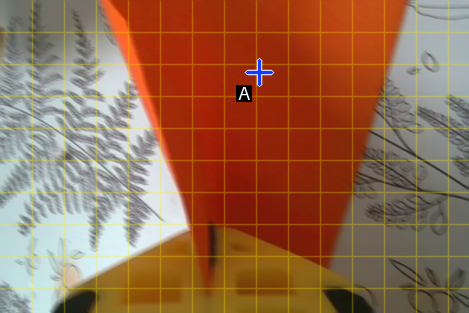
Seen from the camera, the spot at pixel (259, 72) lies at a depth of 11 centimeters.
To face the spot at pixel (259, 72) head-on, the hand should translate 1 centimeter to the right and 4 centimeters up.
